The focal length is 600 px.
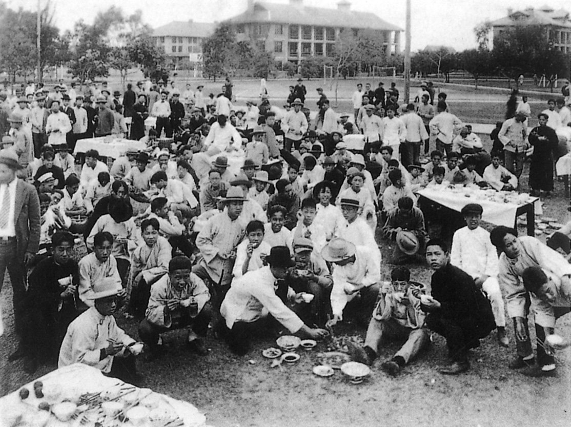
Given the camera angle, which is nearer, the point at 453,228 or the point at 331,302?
the point at 331,302

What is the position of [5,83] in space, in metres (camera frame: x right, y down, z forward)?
(-14.02, -6.52, 30.22)

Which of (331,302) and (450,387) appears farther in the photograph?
(331,302)

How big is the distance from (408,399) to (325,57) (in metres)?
28.6

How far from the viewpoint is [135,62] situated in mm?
23406

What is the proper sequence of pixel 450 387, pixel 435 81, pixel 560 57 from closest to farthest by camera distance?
pixel 450 387 < pixel 560 57 < pixel 435 81

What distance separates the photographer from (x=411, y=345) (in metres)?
5.75

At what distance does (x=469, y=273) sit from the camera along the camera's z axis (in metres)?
6.75

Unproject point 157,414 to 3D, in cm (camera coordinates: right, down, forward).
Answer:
(-85, 133, 399)

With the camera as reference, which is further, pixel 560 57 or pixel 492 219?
pixel 560 57

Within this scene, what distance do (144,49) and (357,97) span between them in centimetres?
835

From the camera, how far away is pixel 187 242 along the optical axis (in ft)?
25.4

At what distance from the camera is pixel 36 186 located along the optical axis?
9.59 metres

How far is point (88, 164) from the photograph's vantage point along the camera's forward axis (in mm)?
10227

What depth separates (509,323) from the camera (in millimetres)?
6688

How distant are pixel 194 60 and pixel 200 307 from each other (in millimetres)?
26035

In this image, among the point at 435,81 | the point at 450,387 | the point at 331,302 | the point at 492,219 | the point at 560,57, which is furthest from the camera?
the point at 435,81

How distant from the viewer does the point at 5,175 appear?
6.07 m

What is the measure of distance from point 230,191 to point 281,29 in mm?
26266

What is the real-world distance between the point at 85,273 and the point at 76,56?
766 inches

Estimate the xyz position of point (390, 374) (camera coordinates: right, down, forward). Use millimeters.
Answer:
(966, 1483, 5562)

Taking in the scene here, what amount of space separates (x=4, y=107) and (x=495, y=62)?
66.9 feet

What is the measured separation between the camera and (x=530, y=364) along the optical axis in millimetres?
5605
